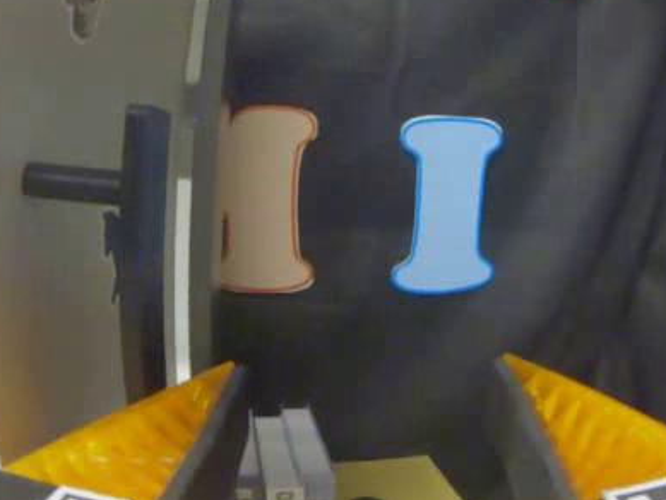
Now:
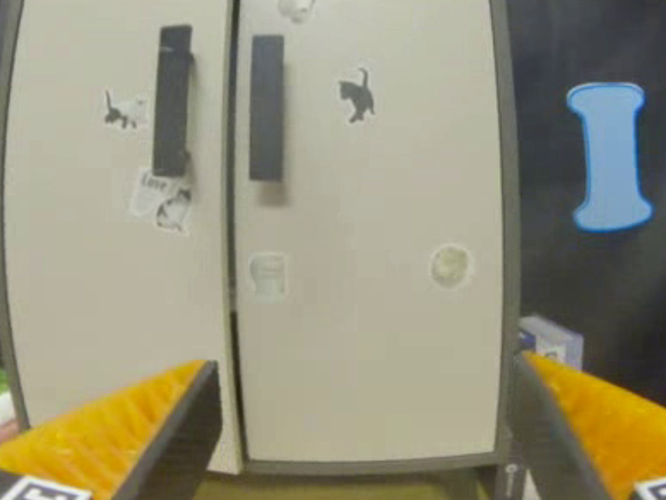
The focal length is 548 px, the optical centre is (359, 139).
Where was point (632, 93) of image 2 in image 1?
[488, 132]
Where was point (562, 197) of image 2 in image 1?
[378, 248]
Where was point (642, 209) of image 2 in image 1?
[478, 272]
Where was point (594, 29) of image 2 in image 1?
[454, 45]
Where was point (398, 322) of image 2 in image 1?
hidden
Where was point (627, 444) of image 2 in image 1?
on the gripper
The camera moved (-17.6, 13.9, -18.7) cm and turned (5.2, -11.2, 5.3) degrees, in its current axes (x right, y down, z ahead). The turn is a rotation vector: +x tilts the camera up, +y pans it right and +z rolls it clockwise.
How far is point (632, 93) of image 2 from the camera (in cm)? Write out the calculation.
In image 1: (488, 132)
Lens distortion: too large to triangulate
Depth ~ 99.6 cm
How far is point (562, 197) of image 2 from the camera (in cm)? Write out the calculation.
In image 1: (378, 248)
Lens distortion: too large to triangulate
Depth ~ 98.7 cm
